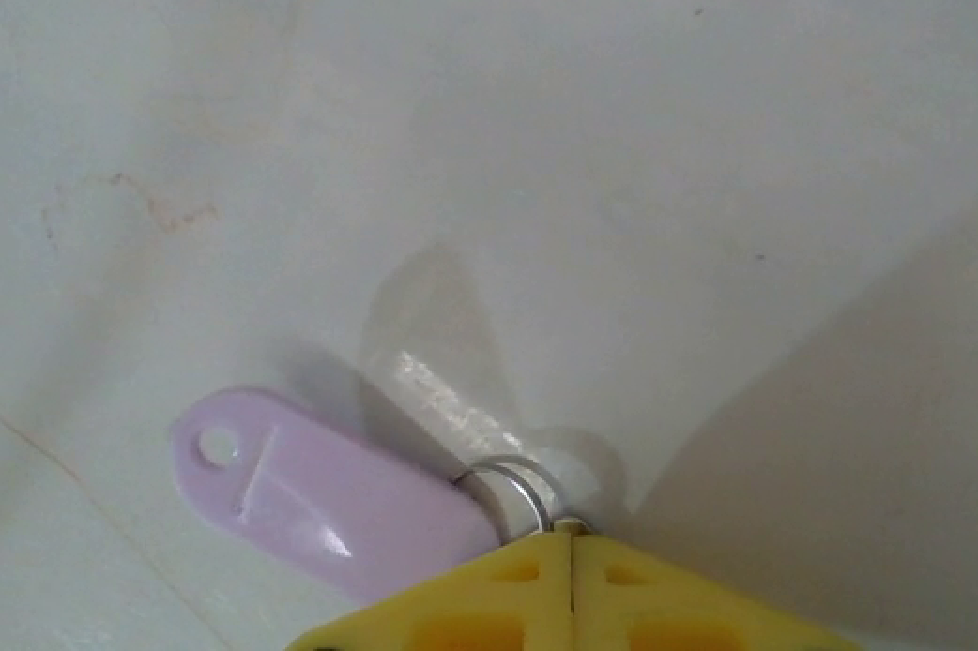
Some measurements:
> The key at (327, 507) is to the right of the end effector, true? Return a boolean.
false
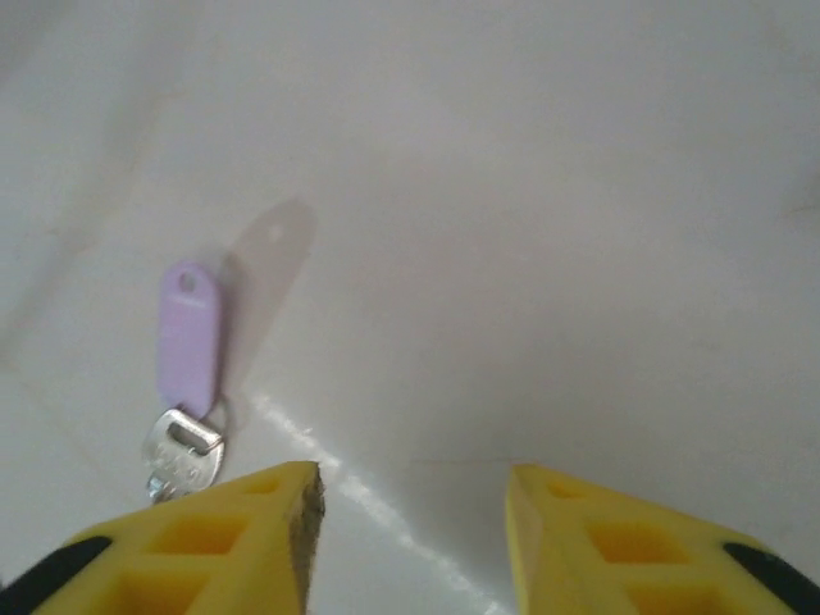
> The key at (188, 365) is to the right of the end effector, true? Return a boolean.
false
